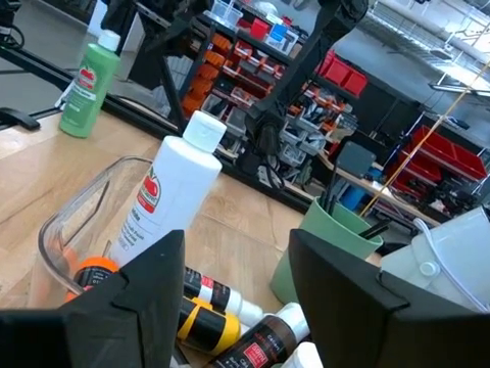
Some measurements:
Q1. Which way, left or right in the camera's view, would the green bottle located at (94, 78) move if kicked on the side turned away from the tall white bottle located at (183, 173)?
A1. right

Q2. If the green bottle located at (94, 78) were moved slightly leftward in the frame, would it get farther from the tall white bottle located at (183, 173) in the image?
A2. yes

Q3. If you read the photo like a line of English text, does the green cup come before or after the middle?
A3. after

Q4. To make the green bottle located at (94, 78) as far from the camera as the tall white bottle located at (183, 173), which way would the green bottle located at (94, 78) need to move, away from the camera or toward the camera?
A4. toward the camera

